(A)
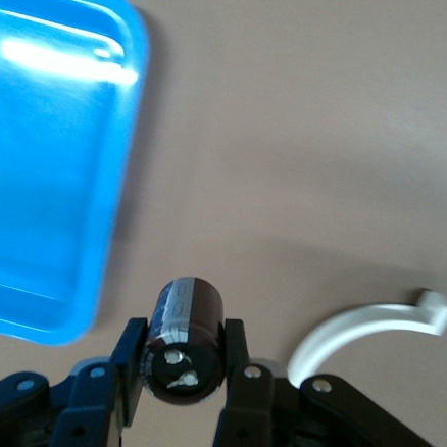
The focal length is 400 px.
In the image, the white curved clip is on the right.
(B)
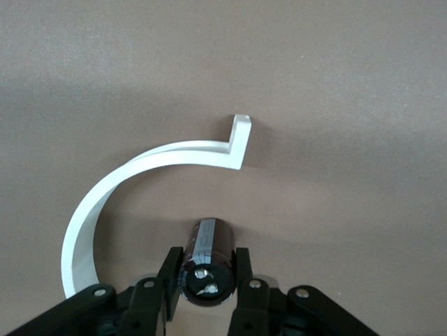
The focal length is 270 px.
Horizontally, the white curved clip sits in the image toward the left.
